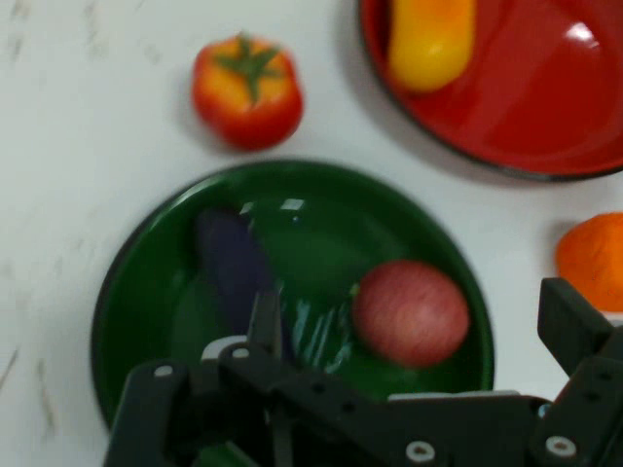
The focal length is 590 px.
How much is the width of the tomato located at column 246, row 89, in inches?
2.5 inches or so.

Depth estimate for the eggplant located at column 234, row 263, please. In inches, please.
It's roughly 12.8 inches from the lens.

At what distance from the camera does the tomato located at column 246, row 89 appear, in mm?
It's roughly 356 millimeters from the lens.

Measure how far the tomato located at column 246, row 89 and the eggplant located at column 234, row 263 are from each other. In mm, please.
roughly 108 millimeters

